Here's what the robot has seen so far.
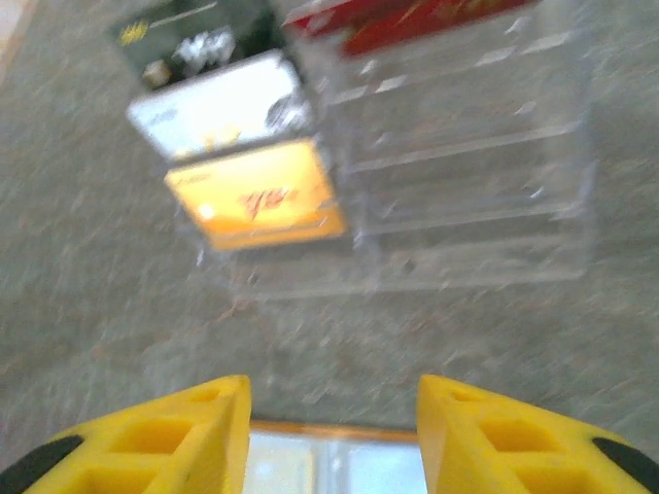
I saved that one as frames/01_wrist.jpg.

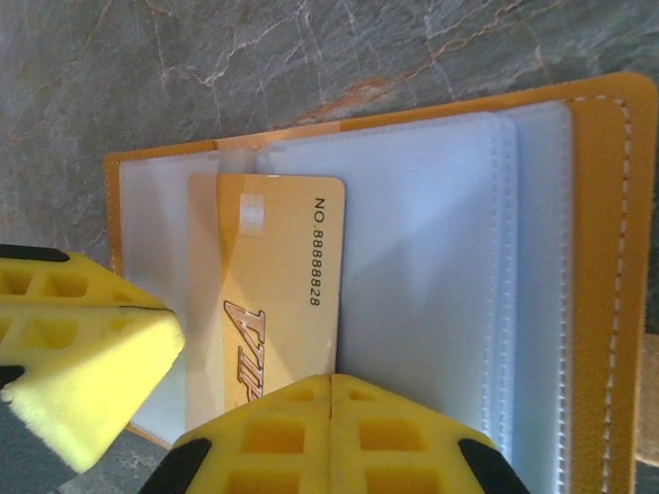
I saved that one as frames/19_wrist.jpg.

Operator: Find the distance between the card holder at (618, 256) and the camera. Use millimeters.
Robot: ~65 mm.
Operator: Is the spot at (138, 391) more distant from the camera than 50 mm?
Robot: Yep.
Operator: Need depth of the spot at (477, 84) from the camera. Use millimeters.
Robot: ~79 mm.
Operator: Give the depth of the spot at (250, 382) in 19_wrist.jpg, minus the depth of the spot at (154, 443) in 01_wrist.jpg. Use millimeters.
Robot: 35 mm.
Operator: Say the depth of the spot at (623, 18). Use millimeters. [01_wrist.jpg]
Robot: ~209 mm.
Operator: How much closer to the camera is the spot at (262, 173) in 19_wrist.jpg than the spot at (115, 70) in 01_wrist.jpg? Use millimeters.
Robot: 290 mm.
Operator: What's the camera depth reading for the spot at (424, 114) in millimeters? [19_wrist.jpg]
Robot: ~84 mm.
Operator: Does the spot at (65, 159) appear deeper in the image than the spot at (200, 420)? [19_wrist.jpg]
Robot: Yep.
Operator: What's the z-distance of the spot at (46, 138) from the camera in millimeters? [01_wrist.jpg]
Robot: ~412 mm.
